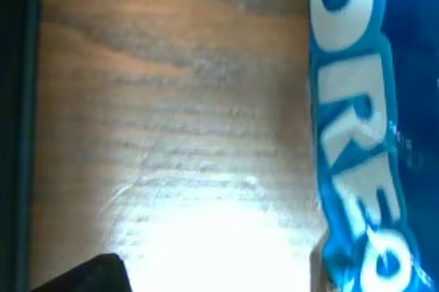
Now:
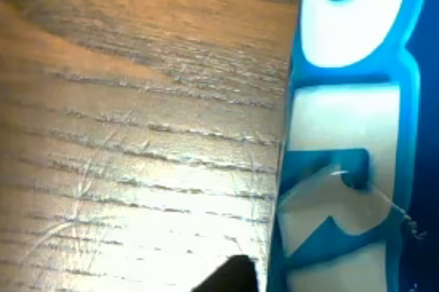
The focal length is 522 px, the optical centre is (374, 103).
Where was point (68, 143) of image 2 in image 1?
[128, 127]
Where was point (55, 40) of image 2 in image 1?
[114, 55]
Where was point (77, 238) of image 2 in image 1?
[139, 195]
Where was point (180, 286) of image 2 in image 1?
[215, 223]
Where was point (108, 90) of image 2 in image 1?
[154, 87]
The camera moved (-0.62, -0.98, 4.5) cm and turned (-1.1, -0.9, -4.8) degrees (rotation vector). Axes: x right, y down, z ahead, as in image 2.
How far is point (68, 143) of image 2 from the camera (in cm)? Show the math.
Same point in image 1: (128, 127)
Lens distortion: small
With the camera's turn undone = (128, 127) rotated by (1.1, 0.9, 4.8) degrees = (137, 97)
Disparity in x = 137 - 68 = 69 px
Pixels from centre = 137 - 374 = -237 px
Depth = (focal length * move right - pixels from centre * move ahead) / disparity = (522 * (-0.62) - (-237) * 4.5) / 69 = (-323.64 - (-1066.5)) / 69 = 742.86 / 69 = 10.8 cm
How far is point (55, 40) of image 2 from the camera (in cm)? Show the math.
Same point in image 1: (114, 55)
Lens distortion: small
With the camera's turn undone = (114, 55) rotated by (1.1, 0.9, 4.8) degrees = (129, 24)
Disparity in x = 129 - 55 = 74 px
Pixels from centre = 129 - 374 = -245 px
Depth = (focal length * move right - pixels from centre * move ahead) / disparity = (522 * (-0.62) - (-245) * 4.5) / 74 = (-323.64 - (-1102.5)) / 74 = 778.86 / 74 = 10.5 cm
